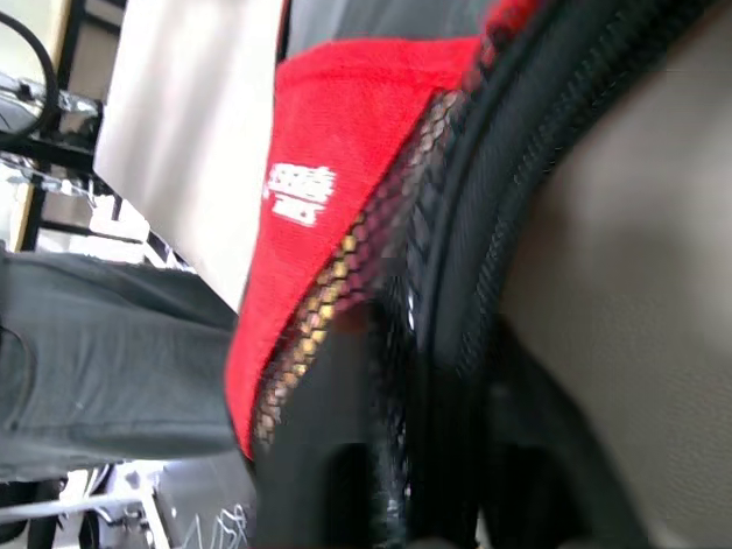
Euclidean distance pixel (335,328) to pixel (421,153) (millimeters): 40
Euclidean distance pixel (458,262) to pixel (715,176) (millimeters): 42
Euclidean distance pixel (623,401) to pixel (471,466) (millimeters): 30
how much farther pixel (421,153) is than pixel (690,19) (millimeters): 22
